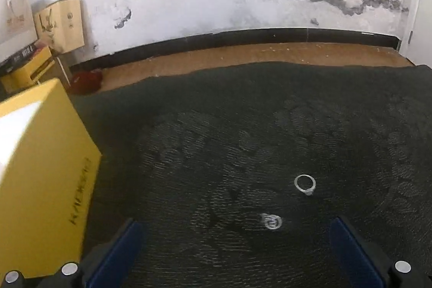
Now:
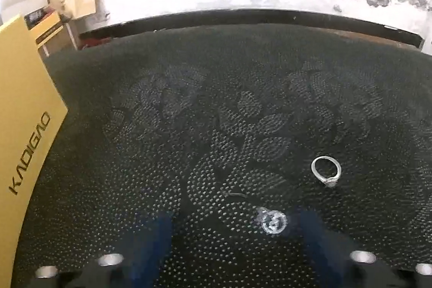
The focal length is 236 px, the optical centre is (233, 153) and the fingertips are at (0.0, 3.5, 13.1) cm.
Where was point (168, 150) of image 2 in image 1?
[193, 181]
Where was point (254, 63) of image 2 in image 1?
[247, 106]
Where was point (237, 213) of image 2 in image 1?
[248, 219]
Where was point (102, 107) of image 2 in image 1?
[131, 151]
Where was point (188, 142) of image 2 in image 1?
[207, 174]
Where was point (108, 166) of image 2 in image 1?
[149, 197]
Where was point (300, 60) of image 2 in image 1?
[282, 99]
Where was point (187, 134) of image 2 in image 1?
[205, 168]
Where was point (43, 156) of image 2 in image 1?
[89, 193]
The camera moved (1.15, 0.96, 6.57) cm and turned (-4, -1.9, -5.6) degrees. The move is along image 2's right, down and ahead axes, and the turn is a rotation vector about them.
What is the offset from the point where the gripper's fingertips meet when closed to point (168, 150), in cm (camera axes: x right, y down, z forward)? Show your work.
In image 1: (193, 181)
Lens distortion: small
Corrected for the turn = (193, 181) rotated by (4, 1.9, 5.6) degrees = (199, 161)
Shift in x = 199 - 168 = 31 px
Pixels from centre = 199 - 233 = -34 px
Depth = (focal length · move right - pixels from centre · move ahead) / shift = (236 · 1.15 - (-34) · 6.57) / 31 = (271.4 - (-223.38)) / 31 = 494.78 / 31 = 16.0 cm
Right of the camera = (x - centre x) · depth / focal length = (168 - 233) · 16.0 / 236 = -4.4 cm
Down from the camera = (y - centre y) · depth / focal length = (150 - 153) · 16.0 / 236 = -0.2 cm
Offset = (right, down, depth) - fingertips = (-4.4, -0.2, 16.0) - (0.0, 3.5, 13.1) = (-4.4, -3.7, 2.9) cm
Would the fingertips close on that exact spot? no
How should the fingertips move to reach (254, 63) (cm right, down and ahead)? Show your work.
In image 1: (247, 106)
Lens distortion: too large to triangulate
Depth ≈ 21.0 cm
Right of the camera ≈ 1.9 cm
Down from the camera ≈ -8.5 cm
Offset = (right, down, depth) - fingertips = (1.9, -8.5, 21.0) - (0.0, 3.5, 13.1) = (1.9, -12.0, 7.9) cm
Would the fingertips close on that exact spot? no
